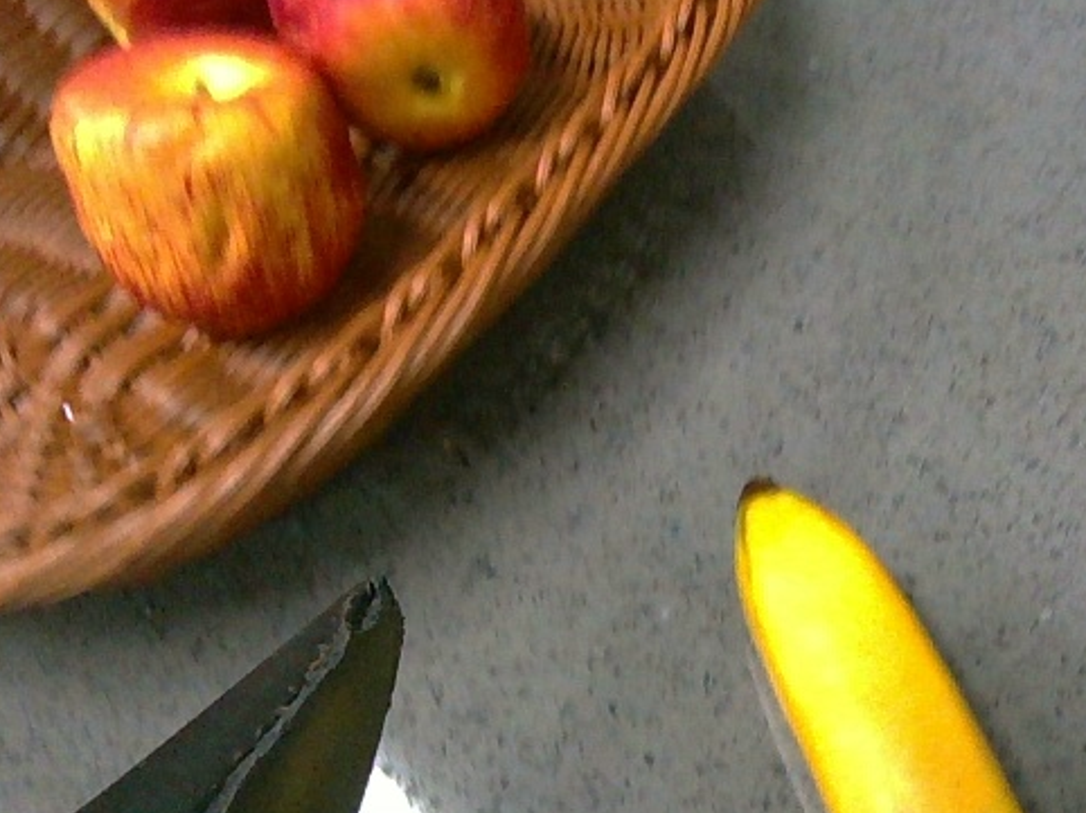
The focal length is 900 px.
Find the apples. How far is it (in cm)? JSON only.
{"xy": [208, 174], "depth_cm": 19.7}
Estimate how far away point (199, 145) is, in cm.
19.5
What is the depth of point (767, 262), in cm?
25.9
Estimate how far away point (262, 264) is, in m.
0.21
